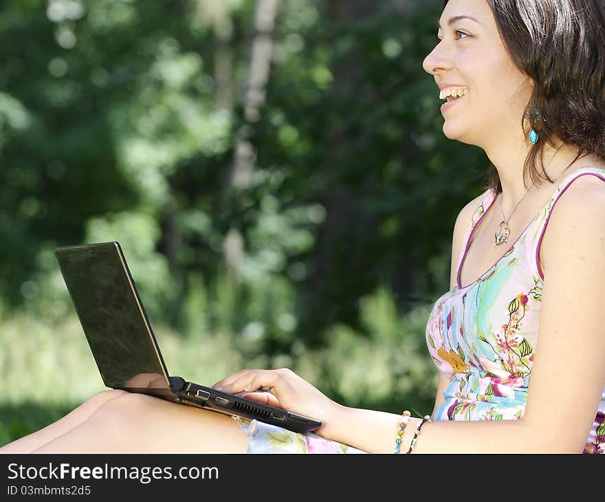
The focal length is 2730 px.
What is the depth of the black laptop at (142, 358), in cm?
321.9
